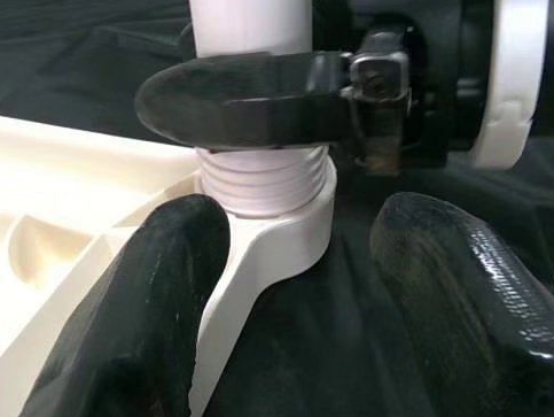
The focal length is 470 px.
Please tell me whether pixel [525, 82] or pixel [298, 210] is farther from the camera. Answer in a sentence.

The more distant is pixel [298, 210].

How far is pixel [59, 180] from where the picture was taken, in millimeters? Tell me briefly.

Roughly 197 mm from the viewpoint.

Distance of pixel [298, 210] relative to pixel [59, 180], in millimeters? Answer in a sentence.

It's about 108 mm.

